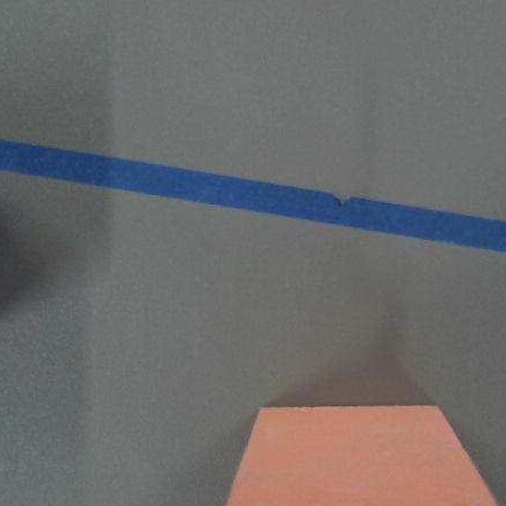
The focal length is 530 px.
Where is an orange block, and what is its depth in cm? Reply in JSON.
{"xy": [357, 464], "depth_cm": 13.8}
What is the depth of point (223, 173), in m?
0.173
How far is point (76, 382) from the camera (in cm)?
17.9
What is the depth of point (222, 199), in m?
0.174
